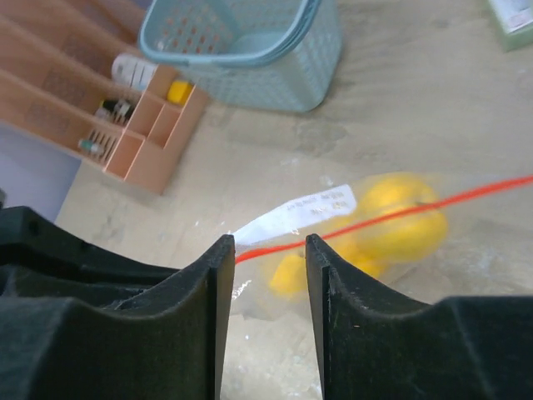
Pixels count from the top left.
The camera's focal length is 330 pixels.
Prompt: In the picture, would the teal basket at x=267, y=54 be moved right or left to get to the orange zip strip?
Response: right

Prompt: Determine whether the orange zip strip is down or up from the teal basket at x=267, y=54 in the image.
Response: down

